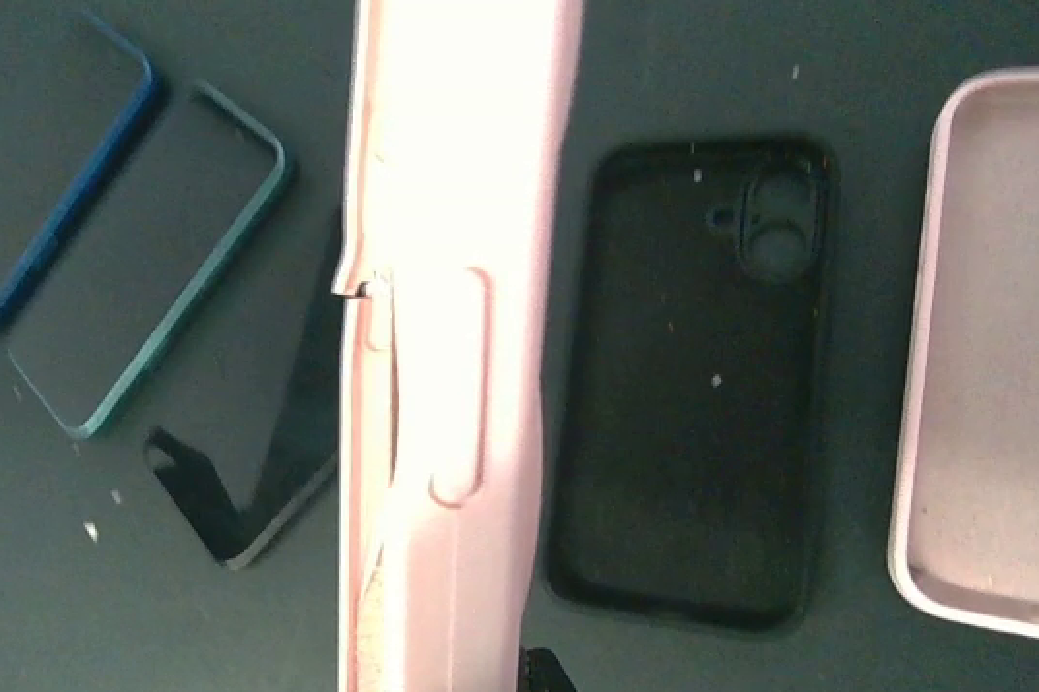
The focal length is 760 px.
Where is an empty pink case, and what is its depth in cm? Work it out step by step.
Position in the image: (1005, 349)
Opposite edges: (984, 74), (984, 627)
Apparent size = 627 − 74 = 553 px
Physical size ≈ 15.1 cm
Depth = focal length × physical size / apparent size = 760 × 15.1 / 553 = 20.8 cm
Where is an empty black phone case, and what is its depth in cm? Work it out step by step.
Position in the image: (694, 377)
Opposite edges: (670, 616), (729, 139)
Apparent size = √((729 − 670)² + (616 − 139)²) = 481 px
Physical size ≈ 15.0 cm
Depth = focal length × physical size / apparent size = 760 × 15.0 / 481 = 23.7 cm
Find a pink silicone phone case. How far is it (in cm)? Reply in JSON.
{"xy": [458, 311], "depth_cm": 5.5}
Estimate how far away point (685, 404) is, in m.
0.232
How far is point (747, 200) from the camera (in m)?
0.235
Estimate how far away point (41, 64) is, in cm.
37.0
